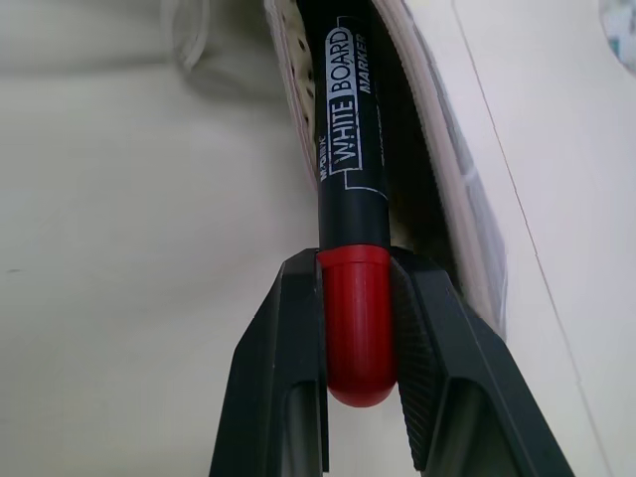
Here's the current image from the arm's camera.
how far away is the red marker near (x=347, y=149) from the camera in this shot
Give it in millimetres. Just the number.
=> 94
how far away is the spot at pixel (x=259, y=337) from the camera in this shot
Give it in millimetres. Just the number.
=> 67
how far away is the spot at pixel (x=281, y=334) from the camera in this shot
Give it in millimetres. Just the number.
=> 65
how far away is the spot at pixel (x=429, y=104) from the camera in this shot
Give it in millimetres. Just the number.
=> 92
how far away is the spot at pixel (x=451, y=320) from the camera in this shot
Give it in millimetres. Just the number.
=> 66
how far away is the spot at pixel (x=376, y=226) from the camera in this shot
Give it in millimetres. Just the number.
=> 90
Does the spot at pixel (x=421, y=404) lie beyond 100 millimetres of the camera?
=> Nope.
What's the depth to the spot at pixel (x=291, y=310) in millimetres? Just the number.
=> 70
